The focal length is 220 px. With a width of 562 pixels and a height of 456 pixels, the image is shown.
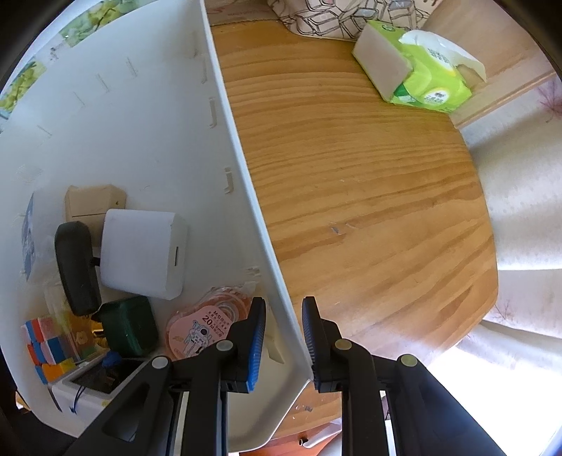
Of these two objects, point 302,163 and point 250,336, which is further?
point 302,163

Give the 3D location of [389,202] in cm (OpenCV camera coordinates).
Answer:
(10.9, -4.5, 20.3)

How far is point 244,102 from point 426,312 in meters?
0.30

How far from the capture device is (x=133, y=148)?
143 mm

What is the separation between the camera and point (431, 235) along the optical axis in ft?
0.69

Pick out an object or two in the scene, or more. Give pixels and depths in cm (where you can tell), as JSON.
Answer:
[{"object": "tissue pack", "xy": [425, 70]}, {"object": "wooden table", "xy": [351, 196], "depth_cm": 19.6}, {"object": "patterned floor covering", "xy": [520, 246]}]

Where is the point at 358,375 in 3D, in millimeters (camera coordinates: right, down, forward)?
(25, 43, 59)

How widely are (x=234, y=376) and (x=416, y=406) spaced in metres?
0.06

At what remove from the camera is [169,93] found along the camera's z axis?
153 millimetres

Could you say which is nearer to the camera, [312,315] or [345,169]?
[312,315]

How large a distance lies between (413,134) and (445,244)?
5.89 inches

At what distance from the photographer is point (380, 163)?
0.677 feet

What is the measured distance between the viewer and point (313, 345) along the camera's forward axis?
0.261 ft

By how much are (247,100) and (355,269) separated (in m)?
0.20

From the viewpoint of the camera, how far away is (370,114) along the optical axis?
213 mm

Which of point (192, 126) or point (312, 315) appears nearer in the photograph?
point (312, 315)

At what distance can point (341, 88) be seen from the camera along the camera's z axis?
21.0cm

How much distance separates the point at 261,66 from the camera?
19.5 centimetres
